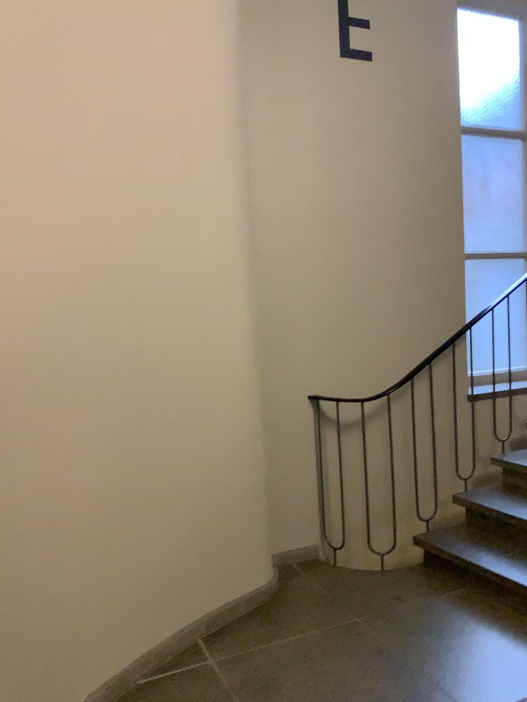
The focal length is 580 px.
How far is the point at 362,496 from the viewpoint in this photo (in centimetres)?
333

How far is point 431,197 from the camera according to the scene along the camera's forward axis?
3.55m

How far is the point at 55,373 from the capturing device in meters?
1.94

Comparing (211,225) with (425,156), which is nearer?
(211,225)

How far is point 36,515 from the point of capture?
1852 mm

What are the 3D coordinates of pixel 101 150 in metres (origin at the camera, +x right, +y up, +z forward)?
(-0.59, 0.70, 2.13)

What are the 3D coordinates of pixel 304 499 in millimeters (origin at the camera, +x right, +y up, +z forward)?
(235, -865, 3244)

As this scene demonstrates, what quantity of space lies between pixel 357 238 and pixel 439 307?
70 centimetres

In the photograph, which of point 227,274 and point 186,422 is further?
point 227,274

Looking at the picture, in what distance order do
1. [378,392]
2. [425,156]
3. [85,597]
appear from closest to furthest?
1. [85,597]
2. [378,392]
3. [425,156]

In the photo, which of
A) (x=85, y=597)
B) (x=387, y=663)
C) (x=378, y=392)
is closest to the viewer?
(x=85, y=597)

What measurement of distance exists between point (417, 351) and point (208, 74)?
196 cm

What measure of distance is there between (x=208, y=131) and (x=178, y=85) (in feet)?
0.75

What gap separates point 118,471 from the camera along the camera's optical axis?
2186 mm

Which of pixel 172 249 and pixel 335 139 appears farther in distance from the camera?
pixel 335 139

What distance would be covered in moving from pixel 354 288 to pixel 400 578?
5.14 feet

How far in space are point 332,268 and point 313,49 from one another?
3.93ft

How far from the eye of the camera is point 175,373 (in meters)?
2.44

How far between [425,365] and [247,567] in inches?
54.7

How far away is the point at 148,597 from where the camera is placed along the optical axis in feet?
7.61

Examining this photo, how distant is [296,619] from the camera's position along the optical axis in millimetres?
2578

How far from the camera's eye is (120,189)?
2.21m

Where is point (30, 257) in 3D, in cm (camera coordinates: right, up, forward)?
(-74, 27, 186)
